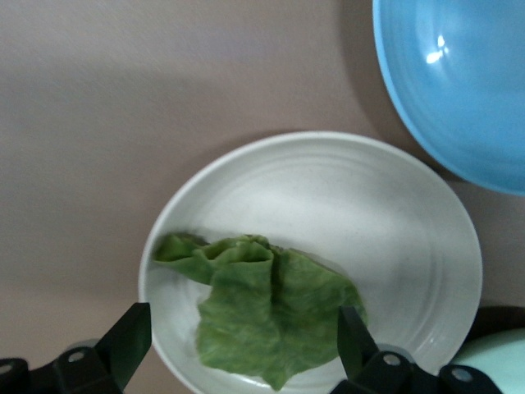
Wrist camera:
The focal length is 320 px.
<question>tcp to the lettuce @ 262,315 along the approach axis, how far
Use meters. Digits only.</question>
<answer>0.030</answer>
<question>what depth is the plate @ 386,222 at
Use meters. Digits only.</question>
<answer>0.190</answer>
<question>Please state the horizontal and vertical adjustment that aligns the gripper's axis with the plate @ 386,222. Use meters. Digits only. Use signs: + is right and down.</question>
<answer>0.083, -0.047</answer>
